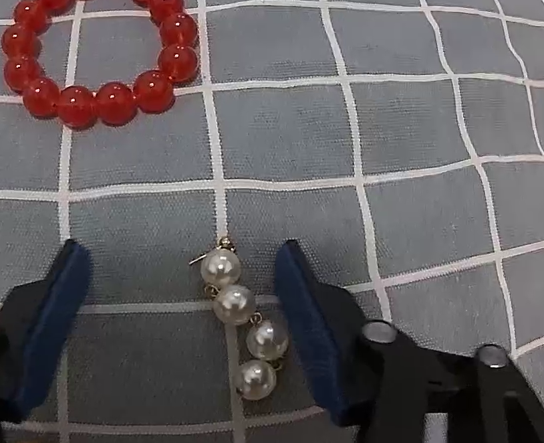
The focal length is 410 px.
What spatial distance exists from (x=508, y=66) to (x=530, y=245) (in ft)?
0.268

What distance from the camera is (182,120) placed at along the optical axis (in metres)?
0.128

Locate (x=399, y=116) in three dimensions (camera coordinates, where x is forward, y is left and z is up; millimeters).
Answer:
(142, -48, 36)

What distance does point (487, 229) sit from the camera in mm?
138

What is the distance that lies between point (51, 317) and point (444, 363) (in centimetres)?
8.7

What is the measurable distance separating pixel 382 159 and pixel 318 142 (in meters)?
0.024

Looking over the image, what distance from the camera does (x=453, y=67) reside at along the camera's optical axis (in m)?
0.153

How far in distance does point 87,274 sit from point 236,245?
1.71 inches

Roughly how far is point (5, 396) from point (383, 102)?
5.61 inches

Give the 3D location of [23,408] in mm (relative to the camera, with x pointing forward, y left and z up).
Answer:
(61, 43, -37)

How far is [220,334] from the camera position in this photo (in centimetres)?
11.4

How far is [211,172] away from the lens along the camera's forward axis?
12.5 centimetres

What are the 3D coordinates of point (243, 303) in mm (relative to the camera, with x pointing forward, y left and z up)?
(110, 7, -22)

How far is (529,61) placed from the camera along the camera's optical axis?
6.49 inches

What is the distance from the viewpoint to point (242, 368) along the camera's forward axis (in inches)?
4.35

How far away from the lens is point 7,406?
5.8 centimetres

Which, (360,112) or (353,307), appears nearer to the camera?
(353,307)

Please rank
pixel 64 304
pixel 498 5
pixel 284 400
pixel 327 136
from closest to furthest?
pixel 64 304, pixel 284 400, pixel 327 136, pixel 498 5

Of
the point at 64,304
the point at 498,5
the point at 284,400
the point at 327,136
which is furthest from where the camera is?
the point at 498,5

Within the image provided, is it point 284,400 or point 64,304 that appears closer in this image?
point 64,304

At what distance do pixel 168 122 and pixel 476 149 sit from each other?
116 mm

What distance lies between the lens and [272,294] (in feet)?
0.391

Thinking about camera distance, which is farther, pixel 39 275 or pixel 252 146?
pixel 252 146
